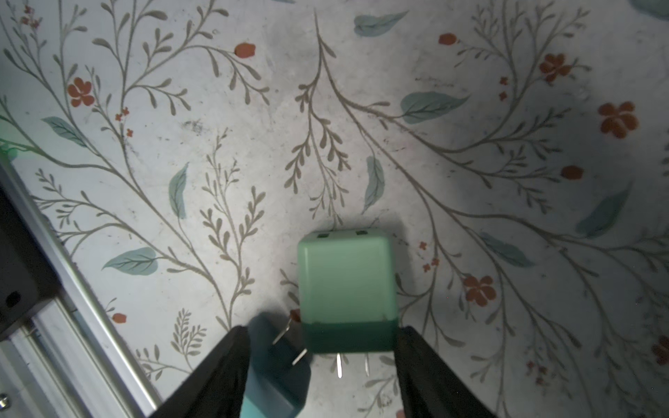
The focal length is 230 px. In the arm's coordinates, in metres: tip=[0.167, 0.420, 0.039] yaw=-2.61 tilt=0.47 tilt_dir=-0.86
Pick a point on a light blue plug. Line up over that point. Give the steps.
Light blue plug: pixel (275, 365)
Going straight down, the gripper lands at: (327, 337)
Error right in the image ≈ -0.024 m
Error up in the image ≈ -0.016 m
Image right, in the arm's axes = (cos(yaw), sin(yaw)) = (cos(-2.61), sin(-2.61)) = (-0.862, -0.507)
Image up, in the arm's axes = (-sin(yaw), cos(yaw)) = (0.507, -0.862)
Move = error right × image right + error up × image up = -0.024 × (-0.862, -0.507) + (-0.016) × (0.507, -0.862) = (0.013, 0.026) m
New position = tip + move = (0.167, 0.420) + (0.013, 0.026) = (0.180, 0.446) m
Length of the move = √(0.013² + 0.026²) = 0.029 m
Lined up to begin with (within 0.02 m)? 0.029 ≥ 0.02, so no
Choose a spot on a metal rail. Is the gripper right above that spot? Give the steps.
Metal rail: pixel (83, 325)
Going straight down, the gripper lands at: (327, 337)
Error right in the image ≈ -0.145 m
Error up in the image ≈ -0.016 m (measured parallel to the ground, though from here the point appears above the landing spot)
Image right, in the arm's axes = (cos(yaw), sin(yaw)) = (cos(-2.61), sin(-2.61)) = (-0.862, -0.507)
Image up, in the arm's axes = (-sin(yaw), cos(yaw)) = (0.507, -0.862)
Move = error right × image right + error up × image up = -0.145 × (-0.862, -0.507) + (-0.016) × (0.507, -0.862) = (0.117, 0.087) m
New position = tip + move = (0.167, 0.420) + (0.117, 0.087) = (0.284, 0.507) m
Length of the move = √(0.117² + 0.087²) = 0.146 m
Lined up (within 0.02 m)? 0.146 ≥ 0.02, so no
